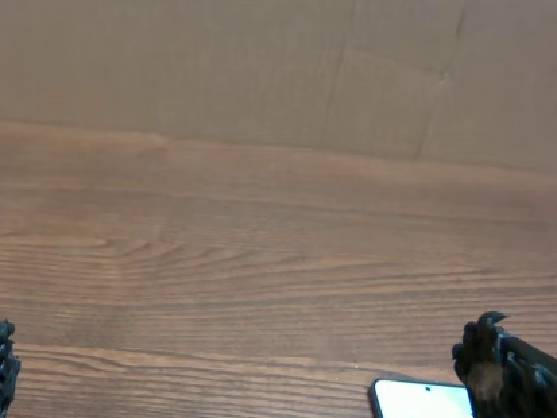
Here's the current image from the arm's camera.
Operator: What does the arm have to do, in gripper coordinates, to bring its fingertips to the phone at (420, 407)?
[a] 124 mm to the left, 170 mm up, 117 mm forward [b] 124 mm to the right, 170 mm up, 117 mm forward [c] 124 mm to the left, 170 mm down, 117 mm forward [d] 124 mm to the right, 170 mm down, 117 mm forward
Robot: [d] 124 mm to the right, 170 mm down, 117 mm forward
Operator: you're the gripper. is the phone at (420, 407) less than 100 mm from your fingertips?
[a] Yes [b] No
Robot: [b] No
